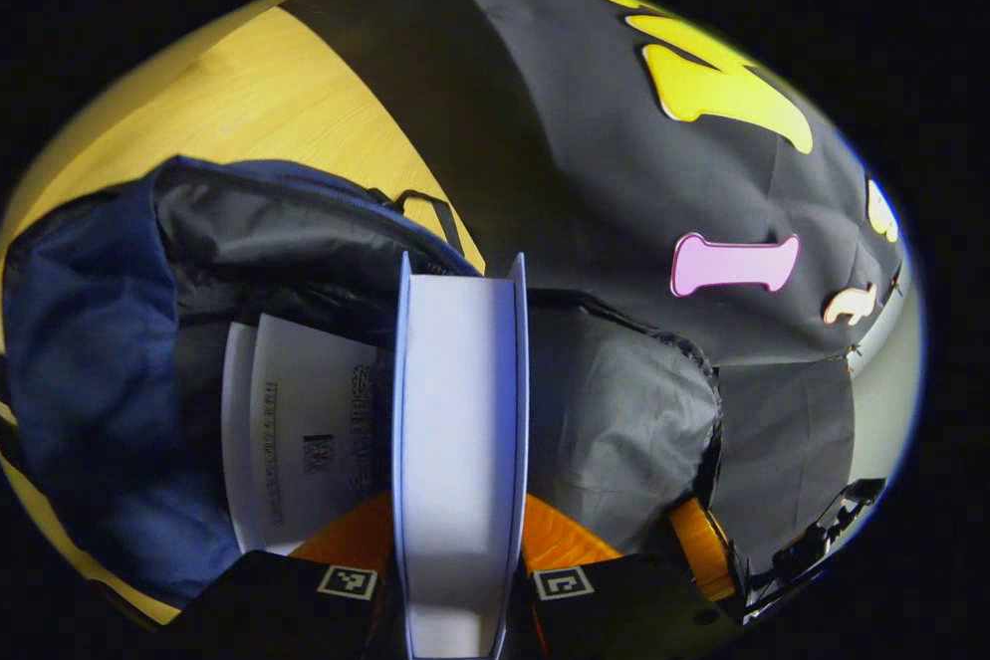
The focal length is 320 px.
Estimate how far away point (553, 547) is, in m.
0.088
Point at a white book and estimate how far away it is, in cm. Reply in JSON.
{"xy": [459, 477], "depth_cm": 9.6}
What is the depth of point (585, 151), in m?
0.283
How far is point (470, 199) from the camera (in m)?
0.436
